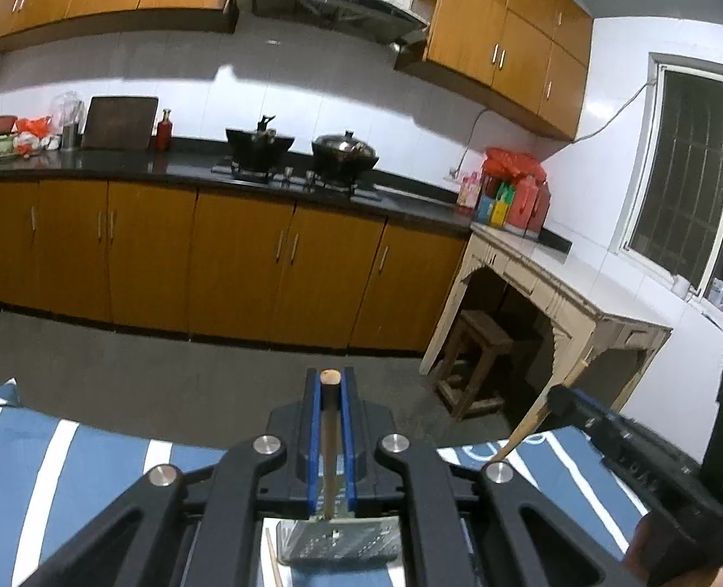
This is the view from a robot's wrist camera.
Operator: quick q: the holder at (337, 542) under 100 millimeters from the cam?
(A) No
(B) Yes
Robot: (A)
Operator: How far does the camera sit from point (557, 53)?
(A) 1342 millimeters
(B) 629 millimeters
Robot: (A)
Operator: Length of the straight line joining the holder at (337, 542) and point (362, 59)?
(A) 5536 millimeters
(B) 3284 millimeters
(C) 1948 millimeters
Robot: (C)
Operator: Between point (135, 237) and point (476, 161), which is nearer the lens?
(A) point (135, 237)
(B) point (476, 161)
Robot: (A)
Operator: Find the distance between point (362, 59) and the camera.
(A) 3193 millimeters
(B) 1502 millimeters
(C) 14434 millimeters
(D) 6788 millimeters
Robot: (B)
Operator: Where along the depth axis is point (166, 447), counting from the camera?
(A) 607 millimeters
(B) 321 millimeters
Robot: (B)
Operator: How far away from the viewer does point (280, 15) sit?
(A) 2105 millimeters
(B) 1214 millimeters
(C) 700 millimeters
(D) 404 millimeters
Robot: (B)
